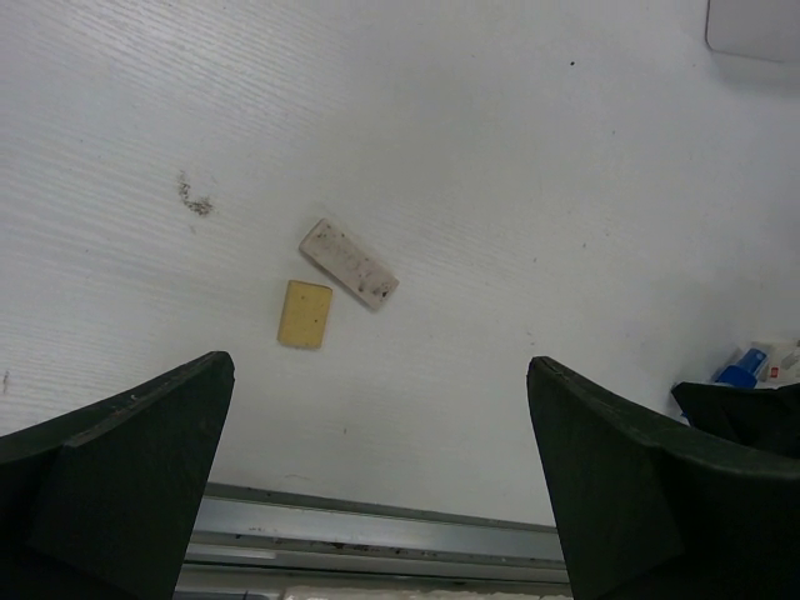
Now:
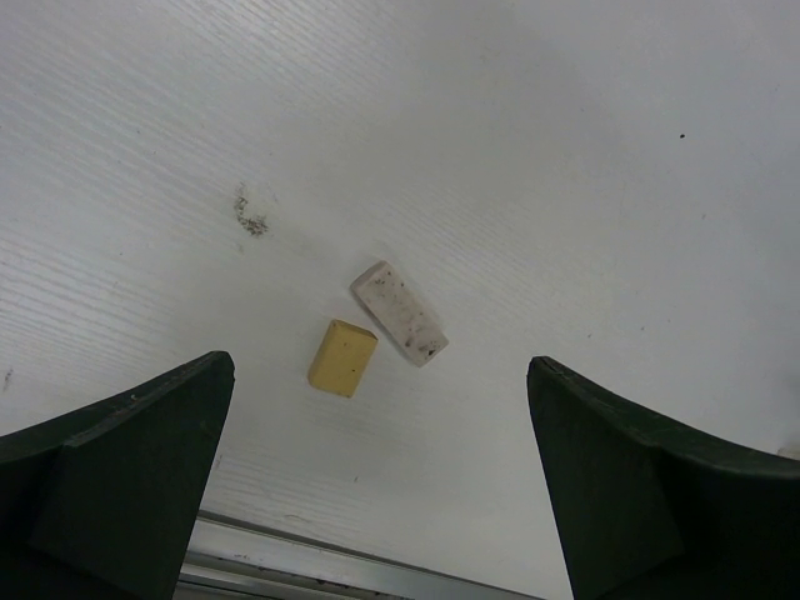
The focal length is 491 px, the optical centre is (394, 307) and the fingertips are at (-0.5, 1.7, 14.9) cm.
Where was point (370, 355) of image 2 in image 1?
[329, 307]
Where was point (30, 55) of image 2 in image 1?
out of view
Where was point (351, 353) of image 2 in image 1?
[310, 305]
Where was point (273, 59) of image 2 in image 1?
[186, 59]
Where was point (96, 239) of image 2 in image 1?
[62, 241]
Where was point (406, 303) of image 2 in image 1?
[350, 251]
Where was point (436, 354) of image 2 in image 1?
[390, 295]
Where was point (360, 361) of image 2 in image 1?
[320, 312]
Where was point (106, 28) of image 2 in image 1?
[36, 55]
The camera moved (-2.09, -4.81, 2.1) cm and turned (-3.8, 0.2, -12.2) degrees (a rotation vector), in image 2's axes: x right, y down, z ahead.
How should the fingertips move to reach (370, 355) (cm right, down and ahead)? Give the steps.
In image 1: (329, 307)
Lens distortion: small
Corrected for the turn = (329, 307) rotated by (3.8, -0.2, 12.2) degrees = (332, 261)
Disparity in y = 261 − 355 = -94 px
Pixels from centre = 261 − 307 = -46 px
Depth = (focal length × move down − pixels from centre × move ahead) / disparity = (491 × (-4.81) − (-46) × 2.1) / (-94) = (-2361.71 − (-96.6)) / (-94) = -2265.11 / (-94) = 24.1 cm
Right of the camera = (x − centre x) × depth / focal length = (370 − 394) × 24.1 / 491 = -1.2 cm
Down from the camera = (y − centre y) × depth / focal length = (355 − 307) × 24.1 / 491 = 2.4 cm
Offset = (right, down, depth) − fingertips = (-1.2, 2.4, 24.1) − (-0.5, 1.7, 14.9) = (-0.7, 0.7, 9.2) cm
Between the fingers? no
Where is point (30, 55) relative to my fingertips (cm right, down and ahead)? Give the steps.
In image 1: out of view, so can't triangulate
Estimated depth ≈ 17.0 cm
Right of the camera ≈ -12.8 cm
Down from the camera ≈ -8.9 cm
Offset = (right, down, depth) − fingertips = (-12.8, -8.9, 17.0) − (-0.5, 1.7, 14.9) = (-12.3, -10.6, 2.1) cm
Between the fingers? no
